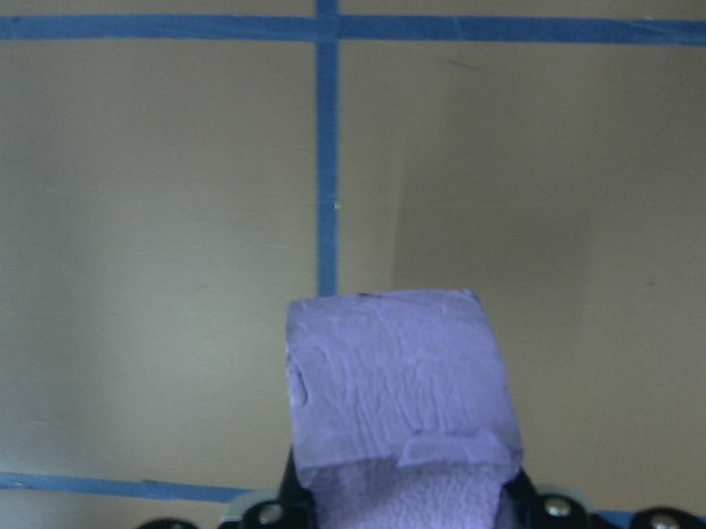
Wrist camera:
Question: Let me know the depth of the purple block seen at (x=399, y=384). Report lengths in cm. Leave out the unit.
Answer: 12.2

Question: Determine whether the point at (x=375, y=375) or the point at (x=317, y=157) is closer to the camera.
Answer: point at (x=375, y=375)

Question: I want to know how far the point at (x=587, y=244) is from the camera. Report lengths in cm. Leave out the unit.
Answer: 23.7

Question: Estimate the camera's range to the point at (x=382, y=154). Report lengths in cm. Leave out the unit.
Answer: 23.3

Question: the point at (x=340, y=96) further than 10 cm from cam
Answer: yes

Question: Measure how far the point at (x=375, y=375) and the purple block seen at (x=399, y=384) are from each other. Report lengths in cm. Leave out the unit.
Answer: 0.6

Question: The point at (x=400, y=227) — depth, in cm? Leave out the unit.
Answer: 24.1

